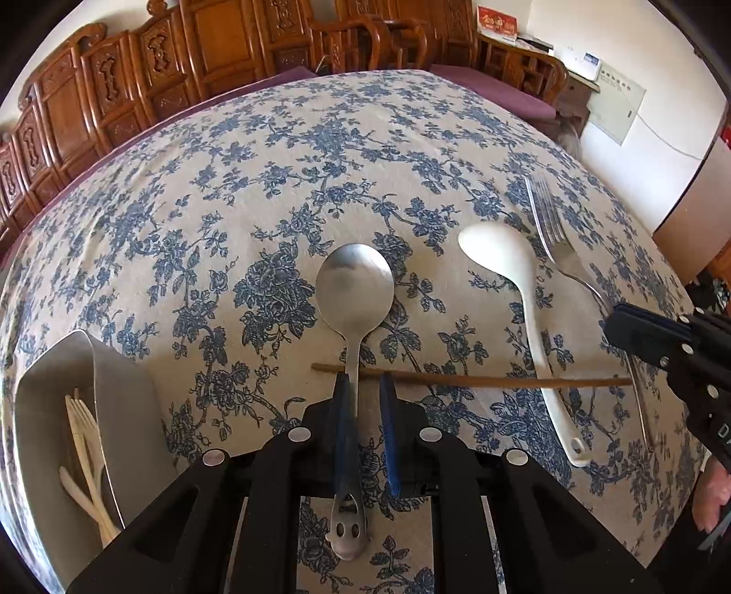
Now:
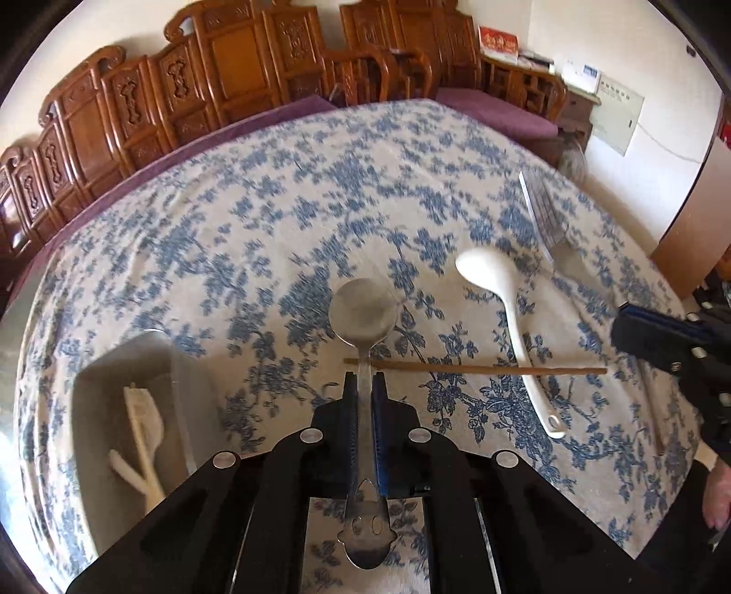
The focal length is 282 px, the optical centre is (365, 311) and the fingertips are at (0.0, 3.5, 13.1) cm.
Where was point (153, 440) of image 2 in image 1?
[98, 459]
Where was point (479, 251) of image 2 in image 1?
[486, 226]
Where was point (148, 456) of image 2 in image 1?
[94, 477]
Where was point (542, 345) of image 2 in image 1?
[562, 347]
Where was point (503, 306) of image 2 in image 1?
[518, 296]
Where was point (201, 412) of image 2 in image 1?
[141, 430]
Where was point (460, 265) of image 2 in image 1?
[464, 242]
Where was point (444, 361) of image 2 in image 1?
[445, 368]
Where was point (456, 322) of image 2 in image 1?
[461, 317]
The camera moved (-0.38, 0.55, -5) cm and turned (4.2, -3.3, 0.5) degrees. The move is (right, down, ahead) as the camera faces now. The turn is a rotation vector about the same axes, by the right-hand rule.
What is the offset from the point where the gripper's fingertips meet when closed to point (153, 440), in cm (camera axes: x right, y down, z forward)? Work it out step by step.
Same point in image 1: (98, 459)
Lens distortion: too large to triangulate
Depth ~ 14.7 cm
Right of the camera ~ -15.6 cm
Down from the camera ~ 9.6 cm
From the fingertips = (right, down, depth) - fingertips = (-15.6, 9.6, 14.7) - (0.0, 3.5, 13.1) = (-15.6, 6.1, 1.6) cm
Would closing now pinch that exact spot? no
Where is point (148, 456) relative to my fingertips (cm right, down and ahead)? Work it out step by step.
Same point in image 1: (94, 477)
Lens distortion: too large to triangulate
Depth ~ 13.7 cm
Right of the camera ~ -15.6 cm
Down from the camera ~ 10.5 cm
From the fingertips = (right, down, depth) - fingertips = (-15.6, 10.5, 13.7) - (0.0, 3.5, 13.1) = (-15.6, 7.0, 0.6) cm
Would closing now pinch that exact spot? no
